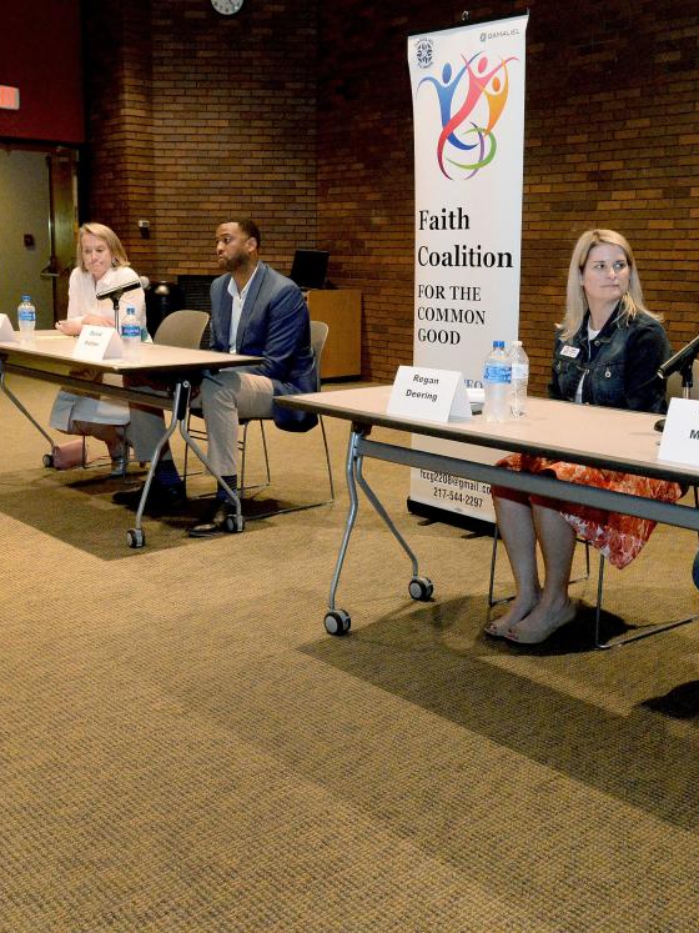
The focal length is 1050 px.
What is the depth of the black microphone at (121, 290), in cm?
470.7
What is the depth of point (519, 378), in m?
2.850
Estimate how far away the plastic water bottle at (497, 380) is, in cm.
277.3
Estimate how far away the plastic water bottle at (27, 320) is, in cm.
498.8
